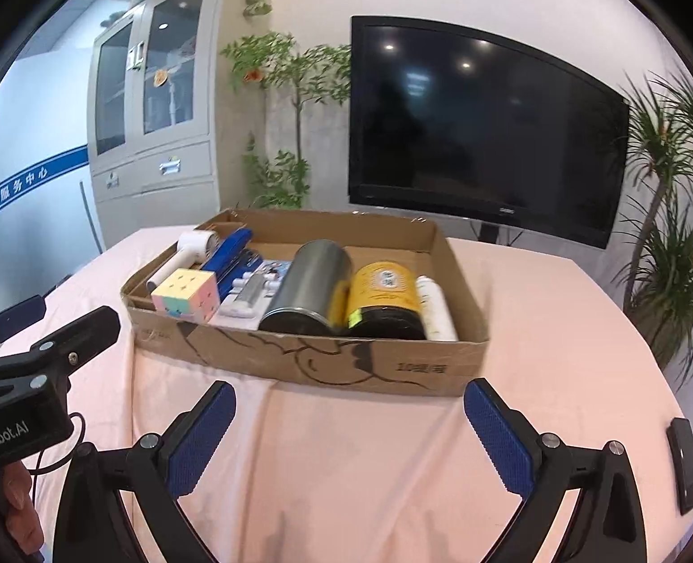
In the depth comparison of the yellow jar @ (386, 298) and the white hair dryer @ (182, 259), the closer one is the yellow jar.
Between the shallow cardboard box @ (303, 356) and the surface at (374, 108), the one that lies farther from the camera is the surface at (374, 108).
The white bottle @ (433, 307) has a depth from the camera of 32.4 cm.
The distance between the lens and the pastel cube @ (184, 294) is 27.5 cm.
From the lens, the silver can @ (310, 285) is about 31.5 cm away.
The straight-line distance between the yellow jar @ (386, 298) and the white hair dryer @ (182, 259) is 32.5 cm.
